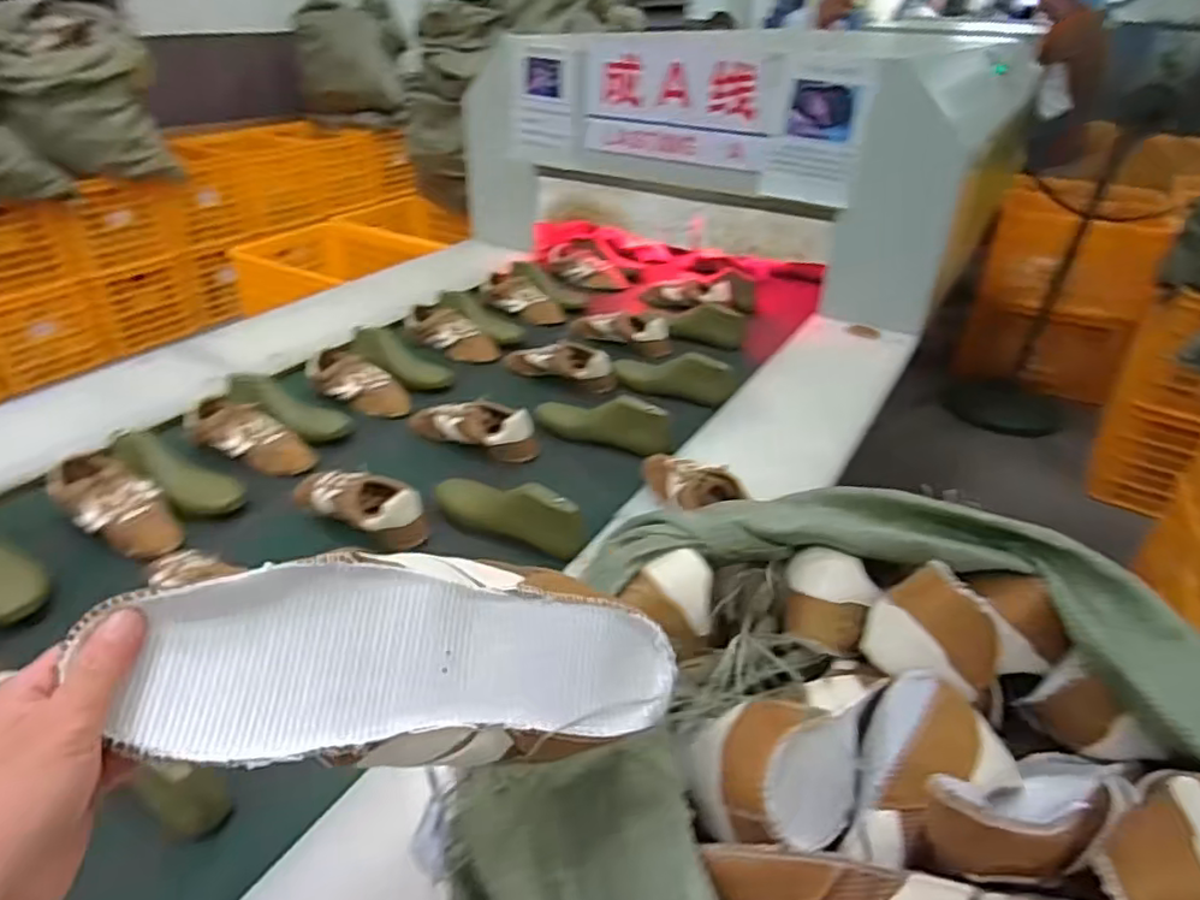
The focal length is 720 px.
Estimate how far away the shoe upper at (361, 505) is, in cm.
108.8
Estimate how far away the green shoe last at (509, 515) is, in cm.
106.1
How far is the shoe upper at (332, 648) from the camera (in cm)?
36.9
